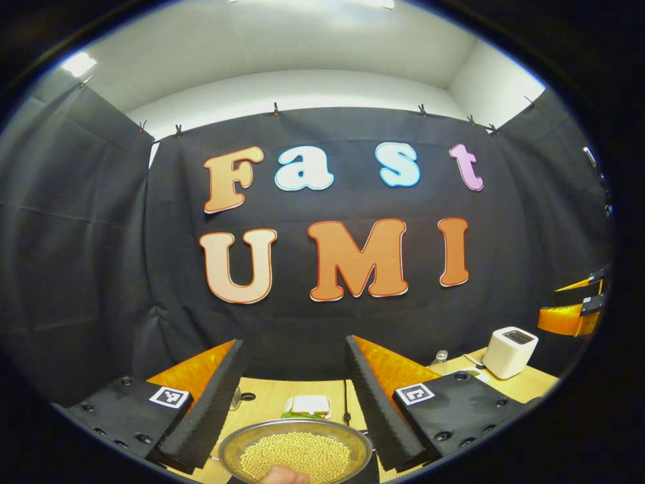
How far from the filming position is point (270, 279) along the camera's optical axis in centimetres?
68.6

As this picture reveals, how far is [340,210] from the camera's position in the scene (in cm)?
71.6

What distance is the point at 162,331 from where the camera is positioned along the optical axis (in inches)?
23.06

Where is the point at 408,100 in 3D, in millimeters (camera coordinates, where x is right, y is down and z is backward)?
(550, -922, -904)

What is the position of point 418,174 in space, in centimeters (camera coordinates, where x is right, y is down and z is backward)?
(38.7, -29.4, -73.8)

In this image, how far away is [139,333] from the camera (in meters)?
0.47

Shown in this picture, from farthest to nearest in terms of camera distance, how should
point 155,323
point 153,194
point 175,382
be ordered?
point 153,194, point 155,323, point 175,382

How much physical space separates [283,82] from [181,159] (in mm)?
904

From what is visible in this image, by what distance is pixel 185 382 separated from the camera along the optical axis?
60 millimetres

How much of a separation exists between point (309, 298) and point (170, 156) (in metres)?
0.99

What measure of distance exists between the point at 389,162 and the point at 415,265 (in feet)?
1.45

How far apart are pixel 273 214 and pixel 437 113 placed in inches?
44.12

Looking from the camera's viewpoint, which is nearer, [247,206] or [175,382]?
[175,382]

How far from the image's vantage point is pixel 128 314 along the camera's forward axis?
455 mm

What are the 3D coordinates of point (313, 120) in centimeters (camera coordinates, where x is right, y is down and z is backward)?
(-1.6, -60.6, -80.0)

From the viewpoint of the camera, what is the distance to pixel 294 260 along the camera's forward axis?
0.69 meters

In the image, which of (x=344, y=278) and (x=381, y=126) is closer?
(x=344, y=278)

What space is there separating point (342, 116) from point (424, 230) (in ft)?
2.13

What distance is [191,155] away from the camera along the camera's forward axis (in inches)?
30.52

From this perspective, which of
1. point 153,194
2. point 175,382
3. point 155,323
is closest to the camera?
point 175,382

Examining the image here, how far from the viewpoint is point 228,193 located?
730 mm

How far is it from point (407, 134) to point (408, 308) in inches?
31.39
